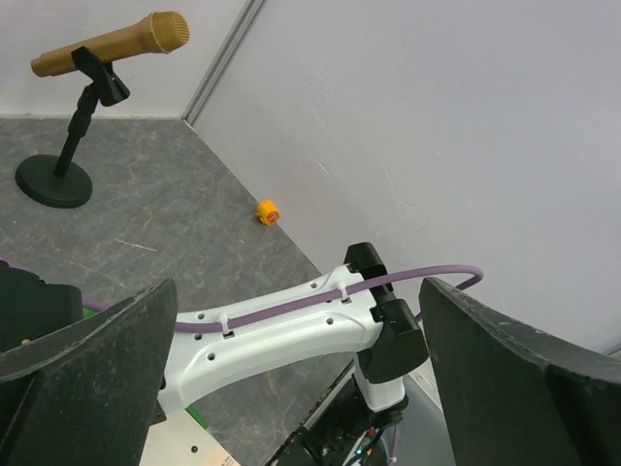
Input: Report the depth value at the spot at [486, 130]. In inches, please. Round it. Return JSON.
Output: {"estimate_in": 31}
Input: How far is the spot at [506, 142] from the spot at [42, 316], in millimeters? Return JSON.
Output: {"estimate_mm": 782}
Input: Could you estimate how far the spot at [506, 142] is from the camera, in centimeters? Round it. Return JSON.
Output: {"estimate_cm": 78}
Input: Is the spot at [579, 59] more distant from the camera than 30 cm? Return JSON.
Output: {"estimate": true}
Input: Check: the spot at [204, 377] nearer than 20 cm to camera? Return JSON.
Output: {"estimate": false}
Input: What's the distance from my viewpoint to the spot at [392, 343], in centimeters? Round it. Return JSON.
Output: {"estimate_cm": 34}
